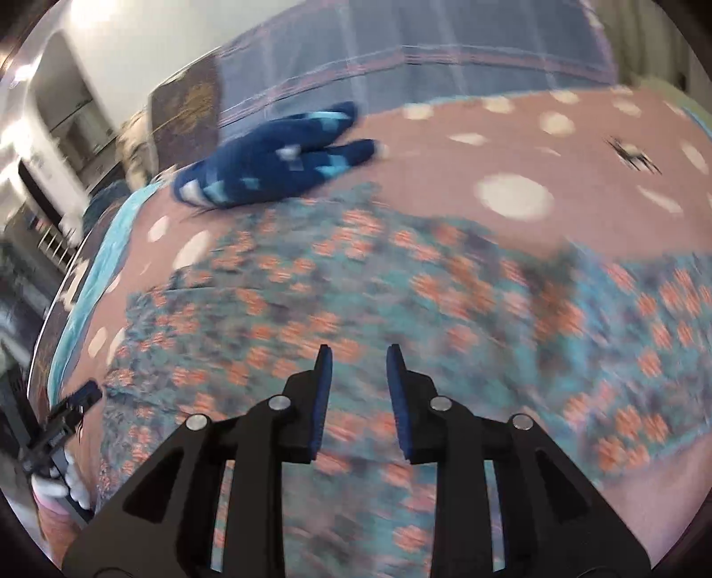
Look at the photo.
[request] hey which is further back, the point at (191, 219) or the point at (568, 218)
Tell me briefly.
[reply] That would be the point at (191, 219).
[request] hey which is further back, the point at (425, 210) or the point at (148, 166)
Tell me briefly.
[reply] That would be the point at (148, 166).
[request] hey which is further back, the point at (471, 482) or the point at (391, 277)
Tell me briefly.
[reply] That would be the point at (391, 277).
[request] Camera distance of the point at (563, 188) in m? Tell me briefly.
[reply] Somewhere near 0.189 m.
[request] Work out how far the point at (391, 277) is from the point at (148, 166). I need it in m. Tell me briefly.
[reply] I'd say 1.422 m.
